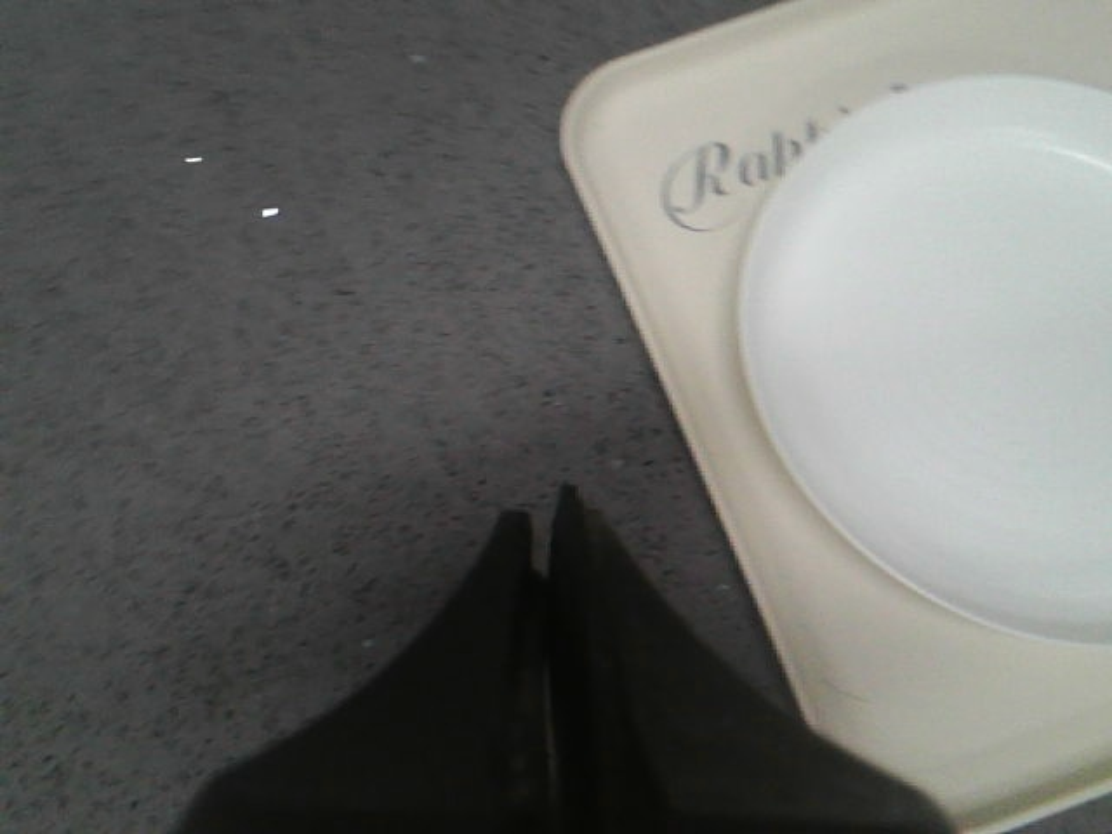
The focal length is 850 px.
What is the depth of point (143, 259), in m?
0.31
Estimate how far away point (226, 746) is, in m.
0.25
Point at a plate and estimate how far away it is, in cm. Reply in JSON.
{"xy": [925, 299], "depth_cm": 28.7}
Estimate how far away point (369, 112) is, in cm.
32.7
